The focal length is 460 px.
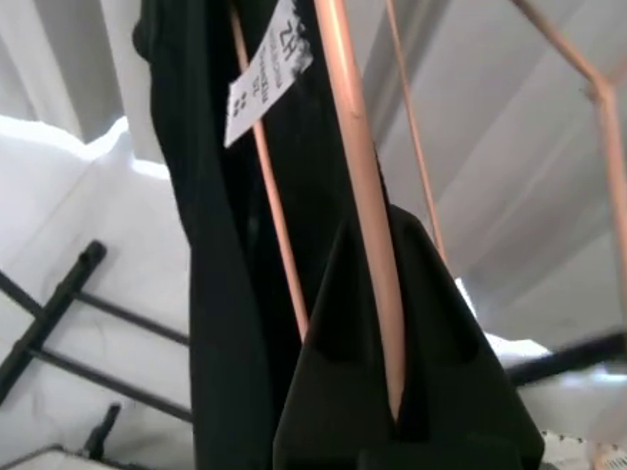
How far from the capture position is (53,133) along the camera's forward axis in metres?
1.198

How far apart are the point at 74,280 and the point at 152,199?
26.7cm

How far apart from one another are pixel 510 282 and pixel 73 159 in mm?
1101

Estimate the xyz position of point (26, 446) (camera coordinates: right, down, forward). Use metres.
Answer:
(-0.563, 0.416, 0.931)

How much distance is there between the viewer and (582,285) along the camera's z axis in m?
0.882

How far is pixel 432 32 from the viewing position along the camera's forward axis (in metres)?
0.607

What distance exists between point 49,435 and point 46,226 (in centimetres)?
47.0

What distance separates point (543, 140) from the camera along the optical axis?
0.648m

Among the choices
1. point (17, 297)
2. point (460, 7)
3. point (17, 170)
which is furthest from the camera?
point (17, 170)

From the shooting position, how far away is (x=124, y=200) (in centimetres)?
118.1

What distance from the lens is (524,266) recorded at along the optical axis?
2.957 feet

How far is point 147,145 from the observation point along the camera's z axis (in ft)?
3.769

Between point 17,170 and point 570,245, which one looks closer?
point 570,245

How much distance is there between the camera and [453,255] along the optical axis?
954 millimetres

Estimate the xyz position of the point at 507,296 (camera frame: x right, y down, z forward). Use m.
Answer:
(0.434, 0.137, 1.009)

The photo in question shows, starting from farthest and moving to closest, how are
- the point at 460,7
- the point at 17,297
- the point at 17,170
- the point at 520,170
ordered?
1. the point at 17,170
2. the point at 17,297
3. the point at 520,170
4. the point at 460,7

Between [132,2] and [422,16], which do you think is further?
[132,2]

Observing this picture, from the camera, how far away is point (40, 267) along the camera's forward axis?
1.081 m

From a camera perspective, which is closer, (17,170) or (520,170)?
(520,170)

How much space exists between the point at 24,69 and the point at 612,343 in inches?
46.73

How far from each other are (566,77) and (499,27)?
10.8cm

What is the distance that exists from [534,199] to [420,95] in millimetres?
262

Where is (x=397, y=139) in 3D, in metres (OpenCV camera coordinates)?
(0.146, -0.166, 0.790)
